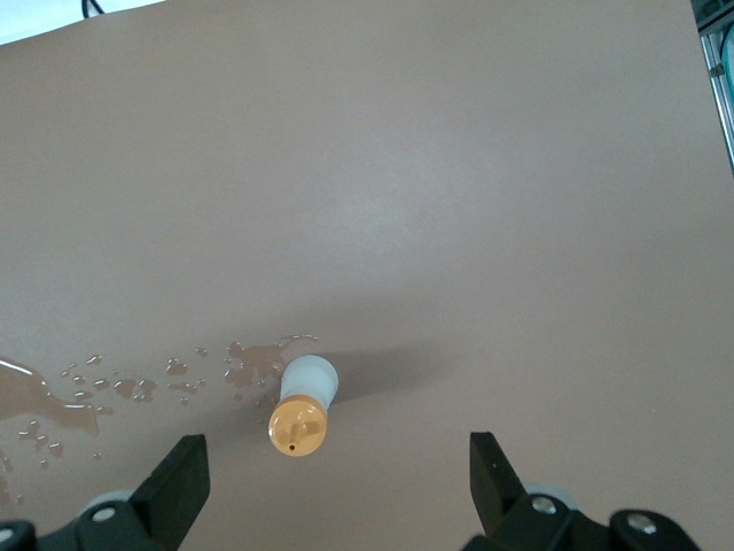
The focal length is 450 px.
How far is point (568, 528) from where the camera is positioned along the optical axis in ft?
0.318

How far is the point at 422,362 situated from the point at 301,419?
213 mm

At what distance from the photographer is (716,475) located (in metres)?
0.603

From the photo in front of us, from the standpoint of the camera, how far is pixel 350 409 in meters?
0.572

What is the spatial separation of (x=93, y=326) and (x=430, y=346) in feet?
1.393

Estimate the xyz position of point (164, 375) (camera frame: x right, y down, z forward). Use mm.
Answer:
(-259, 124, 556)

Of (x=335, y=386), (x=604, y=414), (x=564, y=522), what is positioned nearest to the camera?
(x=564, y=522)

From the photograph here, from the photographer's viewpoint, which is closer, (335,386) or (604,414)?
(335,386)

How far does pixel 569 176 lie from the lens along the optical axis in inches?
22.50

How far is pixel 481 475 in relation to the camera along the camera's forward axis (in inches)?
5.36

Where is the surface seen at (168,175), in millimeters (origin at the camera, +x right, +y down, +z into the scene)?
(-249, -126, 545)

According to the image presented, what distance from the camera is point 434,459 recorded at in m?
0.581

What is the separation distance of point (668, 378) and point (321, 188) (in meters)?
0.525

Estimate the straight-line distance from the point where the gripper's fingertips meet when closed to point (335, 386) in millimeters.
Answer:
393

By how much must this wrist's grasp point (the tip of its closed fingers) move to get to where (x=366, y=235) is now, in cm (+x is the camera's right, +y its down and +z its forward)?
(0.7, -11.2, 39.8)

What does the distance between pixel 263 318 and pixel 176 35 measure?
0.364 metres

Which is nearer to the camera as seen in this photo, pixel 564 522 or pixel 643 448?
pixel 564 522

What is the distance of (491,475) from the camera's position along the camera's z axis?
0.397ft

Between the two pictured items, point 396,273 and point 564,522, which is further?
point 396,273

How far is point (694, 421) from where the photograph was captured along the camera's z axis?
0.598 metres

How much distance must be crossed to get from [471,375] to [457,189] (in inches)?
9.49

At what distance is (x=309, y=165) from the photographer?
0.554 metres

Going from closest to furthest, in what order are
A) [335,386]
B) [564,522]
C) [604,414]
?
[564,522]
[335,386]
[604,414]

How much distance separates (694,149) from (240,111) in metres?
0.589

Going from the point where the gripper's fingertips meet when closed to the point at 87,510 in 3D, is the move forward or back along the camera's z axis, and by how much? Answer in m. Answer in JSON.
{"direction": "back", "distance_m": 0.061}

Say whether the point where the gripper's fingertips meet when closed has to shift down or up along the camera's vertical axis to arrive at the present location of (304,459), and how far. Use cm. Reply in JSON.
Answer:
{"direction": "down", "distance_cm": 17.6}

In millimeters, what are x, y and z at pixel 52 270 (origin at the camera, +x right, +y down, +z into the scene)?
(-392, -9, 543)
